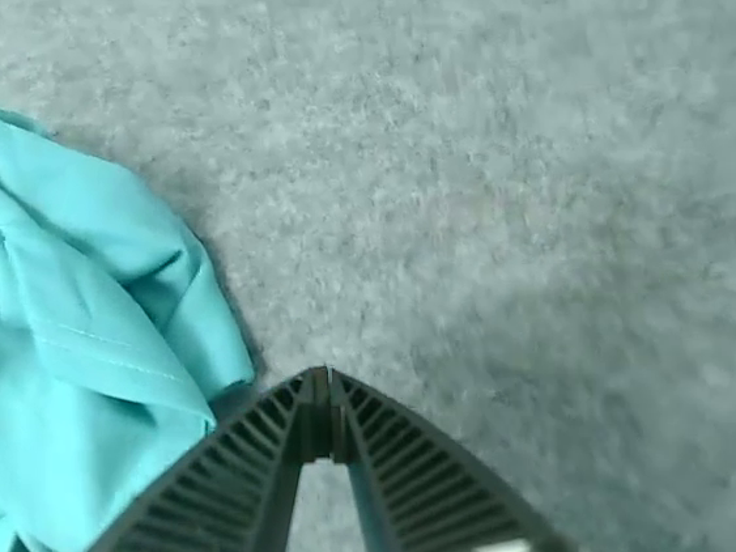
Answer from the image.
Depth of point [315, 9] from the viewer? ~286 mm
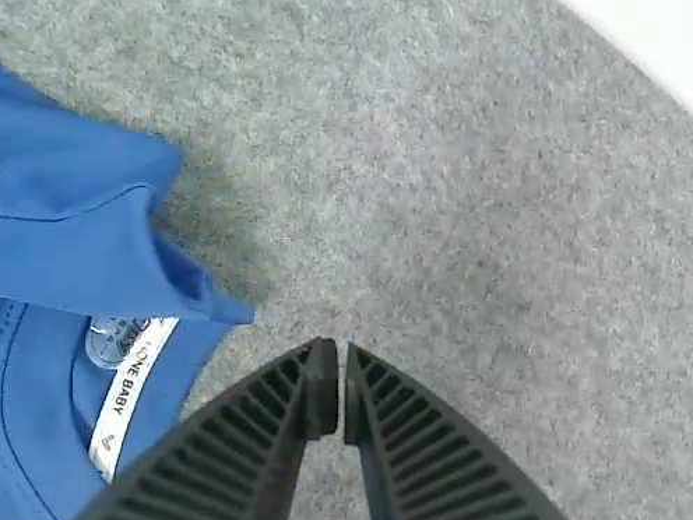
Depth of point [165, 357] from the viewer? ~242 mm
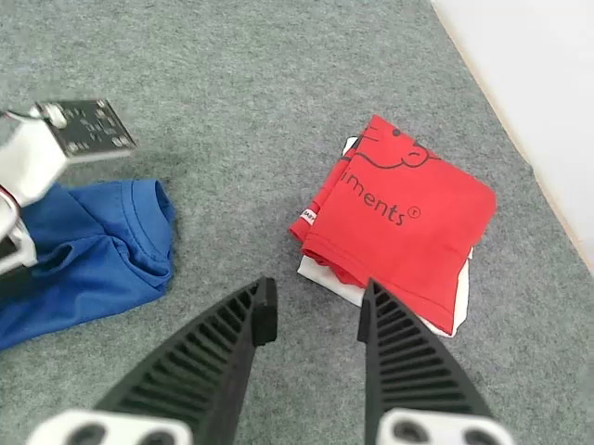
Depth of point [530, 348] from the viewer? ~397 mm
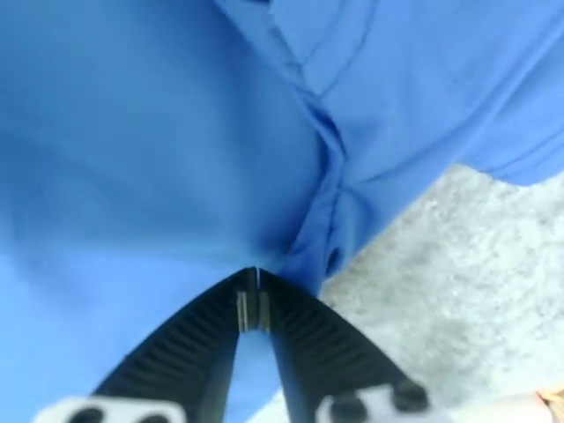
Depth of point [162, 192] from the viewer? ~120 mm
